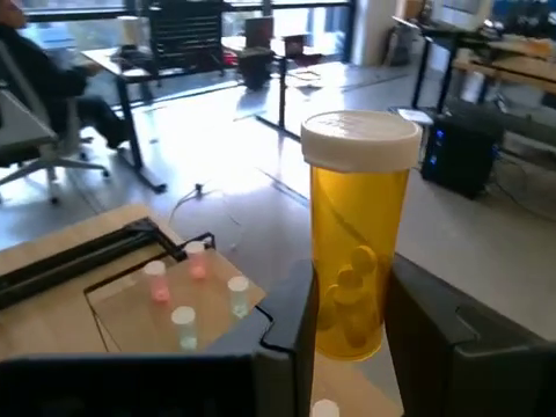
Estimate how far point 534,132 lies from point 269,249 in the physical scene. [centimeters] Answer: 205.4 cm
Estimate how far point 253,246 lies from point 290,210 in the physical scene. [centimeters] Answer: 44.0 cm
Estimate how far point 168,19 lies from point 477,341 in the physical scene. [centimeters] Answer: 244.9 cm
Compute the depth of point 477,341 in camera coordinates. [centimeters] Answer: 5.8 cm
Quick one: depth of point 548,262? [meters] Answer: 2.109 m
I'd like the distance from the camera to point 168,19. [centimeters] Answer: 216.0 cm
